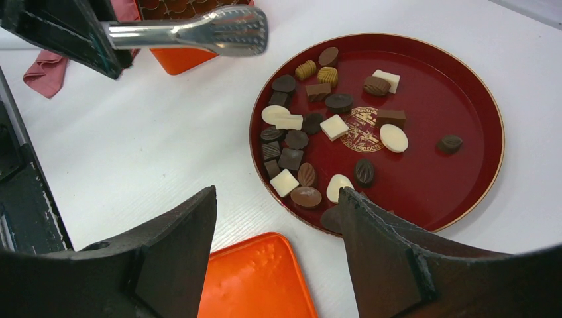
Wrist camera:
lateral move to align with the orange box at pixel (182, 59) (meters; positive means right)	-0.158
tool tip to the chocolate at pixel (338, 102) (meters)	0.264
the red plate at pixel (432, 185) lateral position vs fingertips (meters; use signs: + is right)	+0.178
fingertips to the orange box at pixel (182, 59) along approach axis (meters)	0.343
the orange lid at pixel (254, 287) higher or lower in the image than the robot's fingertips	lower
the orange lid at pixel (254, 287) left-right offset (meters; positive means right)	-0.026
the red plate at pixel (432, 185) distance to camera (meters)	0.330
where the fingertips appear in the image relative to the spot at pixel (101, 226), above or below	above
